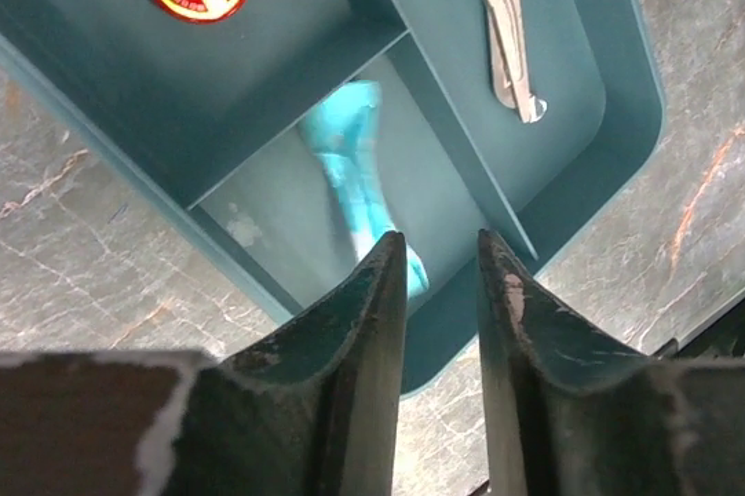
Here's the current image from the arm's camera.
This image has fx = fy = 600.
Am I, at my fingertips, closer than 0.2 metres to the tray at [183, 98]?
=> Yes.
